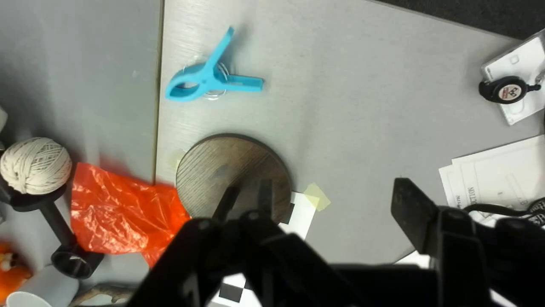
Distance, the point at 499,52 to the grey board at pixel 98,98? (in inches) A rough figure will do. Write numbers in words. twenty inches
Say which is nearer to the lens: the grey board at pixel 98,98 or the point at 66,195. the grey board at pixel 98,98
Say the depth of the point at 499,52. (in inches) A rough figure will do. Write numbers in words. fourteen inches
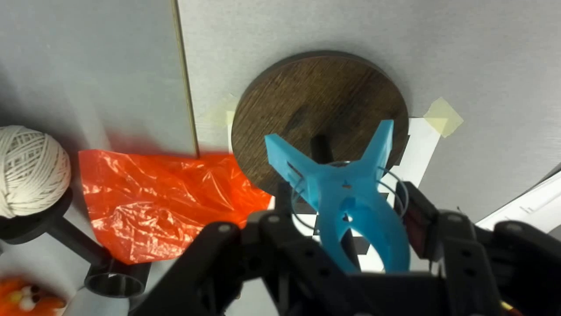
Distance, the point at 64,182 to the red-orange plastic bag at pixel 171,202? (in inches) A rough figure will do. Write numbers in words. four inches
Say which is nearer to the lens: the red-orange plastic bag at pixel 171,202 or the point at 197,75. the point at 197,75
Say the depth of the point at 341,118. (in inches) A rough figure will do. Write numbers in words. twelve inches
